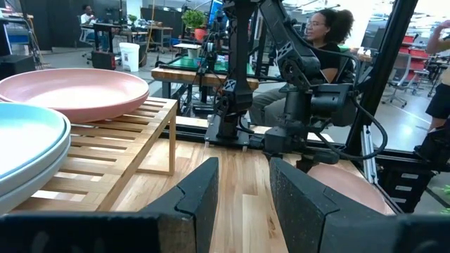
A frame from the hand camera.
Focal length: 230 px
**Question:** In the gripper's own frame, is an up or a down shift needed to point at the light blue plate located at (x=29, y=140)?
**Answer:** down

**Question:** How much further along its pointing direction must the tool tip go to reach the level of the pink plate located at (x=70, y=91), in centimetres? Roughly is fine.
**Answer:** 26

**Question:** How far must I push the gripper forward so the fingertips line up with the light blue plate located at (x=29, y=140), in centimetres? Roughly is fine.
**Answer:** 10

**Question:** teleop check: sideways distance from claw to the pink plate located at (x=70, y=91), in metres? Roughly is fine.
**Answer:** left: 0.26

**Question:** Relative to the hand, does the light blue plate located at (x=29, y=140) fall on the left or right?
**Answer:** left

